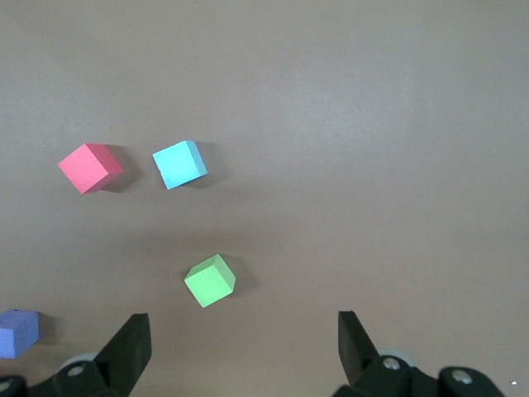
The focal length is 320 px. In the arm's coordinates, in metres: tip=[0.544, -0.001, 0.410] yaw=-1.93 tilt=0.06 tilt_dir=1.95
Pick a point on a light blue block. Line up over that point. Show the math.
Light blue block: pixel (178, 163)
Going straight down, the gripper lands at: (267, 197)
Offset right in the picture ≈ -0.138 m
Offset up in the picture ≈ 0.066 m
Picture right, in the arm's axes = (cos(yaw), sin(yaw)) = (cos(-1.93), sin(-1.93)) = (-0.352, -0.936)
Picture up, in the arm's axes = (-sin(yaw), cos(yaw)) = (0.936, -0.352)
Move = offset right × picture right + offset up × picture up = -0.138 × (-0.352, -0.936) + 0.066 × (0.936, -0.352) = (0.110, 0.106) m
Goal = tip + move = (0.544, -0.001) + (0.110, 0.106) = (0.654, 0.105) m
Distance to move = √(0.110² + 0.106²) = 0.153 m
Already lined up (within 0.02 m)? 0.153 ≥ 0.02, so no
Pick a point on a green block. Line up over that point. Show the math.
Green block: pixel (210, 280)
Going straight down, the gripper lands at: (267, 197)
Offset right in the picture ≈ -0.095 m
Offset up in the picture ≈ -0.130 m
Picture right, in the arm's axes = (cos(yaw), sin(yaw)) = (cos(-1.93), sin(-1.93)) = (-0.352, -0.936)
Picture up, in the arm's axes = (-sin(yaw), cos(yaw)) = (0.936, -0.352)
Move = offset right × picture right + offset up × picture up = -0.095 × (-0.352, -0.936) + (-0.130) × (0.936, -0.352) = (-0.088, 0.135) m
Goal = tip + move = (0.544, -0.001) + (-0.088, 0.135) = (0.456, 0.134) m
Distance to move = √((-0.088)² + 0.135²) = 0.161 m
Already lined up (within 0.02 m)? 0.161 ≥ 0.02, so no
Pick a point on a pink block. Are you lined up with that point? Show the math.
Pink block: pixel (91, 167)
Going straight down, the gripper lands at: (267, 197)
Offset right in the picture ≈ -0.278 m
Offset up in the picture ≈ 0.061 m
Picture right, in the arm's axes = (cos(yaw), sin(yaw)) = (cos(-1.93), sin(-1.93)) = (-0.352, -0.936)
Picture up, in the arm's axes = (-sin(yaw), cos(yaw)) = (0.936, -0.352)
Move = offset right × picture right + offset up × picture up = -0.278 × (-0.352, -0.936) + 0.061 × (0.936, -0.352) = (0.155, 0.239) m
Goal = tip + move = (0.544, -0.001) + (0.155, 0.239) = (0.699, 0.238) m
Distance to move = √(0.155² + 0.239²) = 0.285 m
Lined up (within 0.02 m)? 0.285 ≥ 0.02, so no
